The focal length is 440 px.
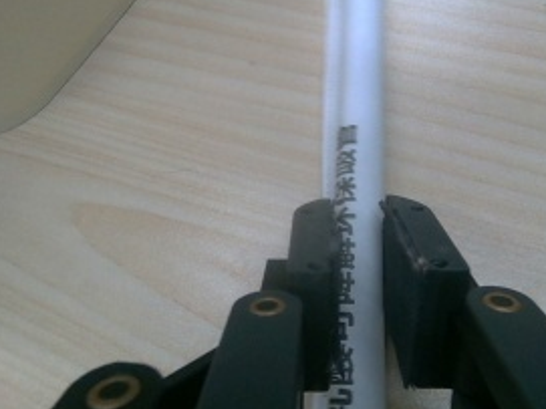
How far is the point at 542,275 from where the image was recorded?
0.105 meters

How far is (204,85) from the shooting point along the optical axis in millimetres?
147

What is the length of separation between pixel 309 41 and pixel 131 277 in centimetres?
9.4

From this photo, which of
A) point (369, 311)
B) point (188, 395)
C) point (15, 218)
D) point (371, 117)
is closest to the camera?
point (188, 395)

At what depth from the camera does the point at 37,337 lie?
0.119 m

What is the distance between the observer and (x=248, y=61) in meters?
0.149

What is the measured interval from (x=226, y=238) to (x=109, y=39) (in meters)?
0.090

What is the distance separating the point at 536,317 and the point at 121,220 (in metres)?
0.107

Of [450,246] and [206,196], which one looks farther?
[206,196]

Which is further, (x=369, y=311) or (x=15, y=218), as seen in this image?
(x=15, y=218)

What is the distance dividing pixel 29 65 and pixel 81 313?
0.077 meters

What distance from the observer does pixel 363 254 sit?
0.298 feet

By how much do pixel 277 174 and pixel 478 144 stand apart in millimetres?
60

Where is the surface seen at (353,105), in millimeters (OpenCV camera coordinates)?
(22, -26, 115)

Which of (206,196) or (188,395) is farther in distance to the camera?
(206,196)

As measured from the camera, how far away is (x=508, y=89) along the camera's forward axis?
0.130 meters

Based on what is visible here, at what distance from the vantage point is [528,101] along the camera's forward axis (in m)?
0.127

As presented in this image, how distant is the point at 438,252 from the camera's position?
2.88 inches

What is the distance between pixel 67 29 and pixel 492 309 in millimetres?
147

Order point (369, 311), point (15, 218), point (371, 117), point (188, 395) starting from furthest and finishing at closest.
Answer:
point (15, 218) > point (371, 117) > point (369, 311) > point (188, 395)

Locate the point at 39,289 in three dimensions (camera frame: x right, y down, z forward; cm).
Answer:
(-6.3, 2.3, 12.5)

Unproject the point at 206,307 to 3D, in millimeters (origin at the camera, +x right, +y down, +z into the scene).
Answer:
(-17, 27, 116)

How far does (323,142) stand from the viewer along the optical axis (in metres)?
0.126
